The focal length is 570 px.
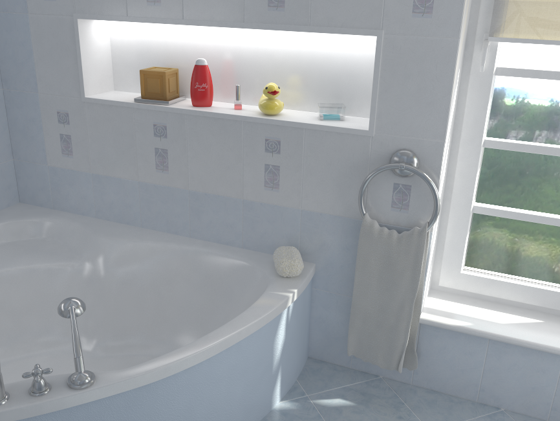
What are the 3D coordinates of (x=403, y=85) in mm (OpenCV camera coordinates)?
(414, -418, 1938)

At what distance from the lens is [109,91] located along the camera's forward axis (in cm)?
260

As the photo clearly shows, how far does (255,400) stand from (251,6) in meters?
1.40

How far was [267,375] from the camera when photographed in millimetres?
2045

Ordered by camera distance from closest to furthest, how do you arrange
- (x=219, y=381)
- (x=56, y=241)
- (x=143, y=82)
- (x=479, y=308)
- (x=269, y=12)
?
(x=219, y=381)
(x=269, y=12)
(x=479, y=308)
(x=143, y=82)
(x=56, y=241)

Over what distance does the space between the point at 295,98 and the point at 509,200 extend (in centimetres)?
91

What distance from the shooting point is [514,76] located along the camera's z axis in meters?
1.98

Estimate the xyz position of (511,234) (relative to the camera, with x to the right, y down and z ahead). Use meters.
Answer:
(0.87, 0.09, 2.16)

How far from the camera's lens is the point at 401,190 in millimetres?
2057

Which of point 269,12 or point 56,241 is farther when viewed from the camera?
point 56,241

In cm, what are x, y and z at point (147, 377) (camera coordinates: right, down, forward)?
(-38, 47, 162)

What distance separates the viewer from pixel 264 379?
2.03 m

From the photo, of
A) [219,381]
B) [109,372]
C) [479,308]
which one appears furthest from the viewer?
[479,308]

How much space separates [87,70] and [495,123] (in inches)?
65.4

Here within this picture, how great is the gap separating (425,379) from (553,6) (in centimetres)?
142

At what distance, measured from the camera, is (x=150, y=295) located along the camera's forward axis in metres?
2.42

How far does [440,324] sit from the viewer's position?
2124 millimetres

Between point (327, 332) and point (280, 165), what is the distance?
2.38 feet

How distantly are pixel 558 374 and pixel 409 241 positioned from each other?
723 millimetres

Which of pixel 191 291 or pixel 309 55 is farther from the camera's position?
pixel 191 291

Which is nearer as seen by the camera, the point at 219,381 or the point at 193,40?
the point at 219,381

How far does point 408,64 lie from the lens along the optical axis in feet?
6.27

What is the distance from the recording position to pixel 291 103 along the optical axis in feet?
7.60
